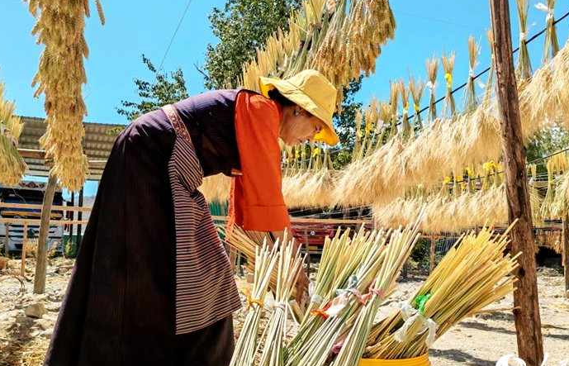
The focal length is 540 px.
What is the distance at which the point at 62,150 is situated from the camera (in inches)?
203

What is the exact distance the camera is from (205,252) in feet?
5.50

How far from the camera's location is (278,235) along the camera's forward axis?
158cm

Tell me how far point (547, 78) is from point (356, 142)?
389cm

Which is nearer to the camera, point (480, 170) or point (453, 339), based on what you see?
point (453, 339)

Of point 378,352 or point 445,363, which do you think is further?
point 445,363

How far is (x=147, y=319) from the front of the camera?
5.25ft

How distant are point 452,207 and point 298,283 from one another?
8.08 metres

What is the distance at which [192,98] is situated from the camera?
177cm

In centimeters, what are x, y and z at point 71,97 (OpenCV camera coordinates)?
(-176, -70, 448)

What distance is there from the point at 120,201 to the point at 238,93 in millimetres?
487

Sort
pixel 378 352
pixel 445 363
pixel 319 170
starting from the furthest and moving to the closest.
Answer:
1. pixel 319 170
2. pixel 445 363
3. pixel 378 352

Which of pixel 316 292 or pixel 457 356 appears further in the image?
pixel 457 356

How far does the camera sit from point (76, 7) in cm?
387

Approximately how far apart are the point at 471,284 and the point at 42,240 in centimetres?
541

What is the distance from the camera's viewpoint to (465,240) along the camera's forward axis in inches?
58.7

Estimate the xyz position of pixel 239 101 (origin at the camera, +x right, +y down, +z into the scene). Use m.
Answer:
(-0.14, -0.25, 1.68)

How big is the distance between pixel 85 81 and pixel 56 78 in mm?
307

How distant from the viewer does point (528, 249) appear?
2.31m

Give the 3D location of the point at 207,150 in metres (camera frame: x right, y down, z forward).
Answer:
(-0.25, -0.11, 1.77)

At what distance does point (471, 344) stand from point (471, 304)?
12.4 ft

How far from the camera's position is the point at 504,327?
5.82 meters

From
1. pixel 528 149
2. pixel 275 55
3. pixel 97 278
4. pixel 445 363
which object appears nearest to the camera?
pixel 97 278
